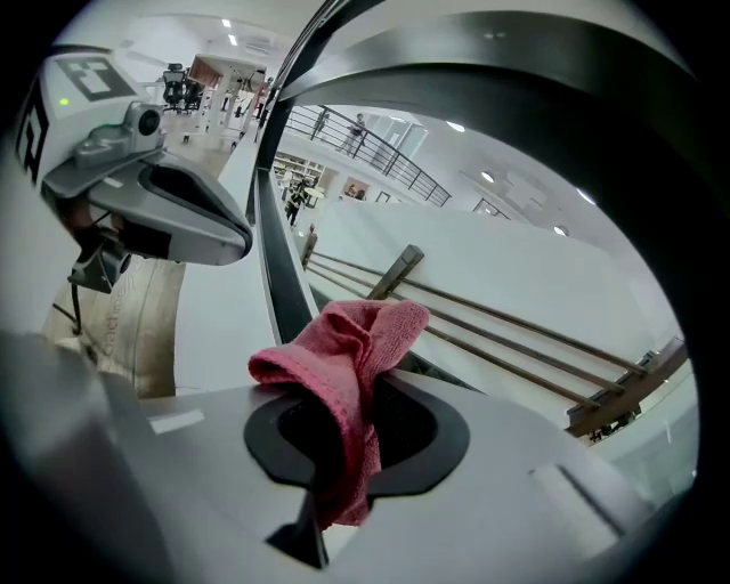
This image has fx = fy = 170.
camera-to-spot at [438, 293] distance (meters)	1.49
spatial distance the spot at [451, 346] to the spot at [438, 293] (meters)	0.49
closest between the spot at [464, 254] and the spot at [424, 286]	spot at [464, 254]
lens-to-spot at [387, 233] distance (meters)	1.90
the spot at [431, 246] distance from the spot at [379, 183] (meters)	4.52
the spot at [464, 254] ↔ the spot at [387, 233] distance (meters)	0.90
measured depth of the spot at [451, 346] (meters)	1.39
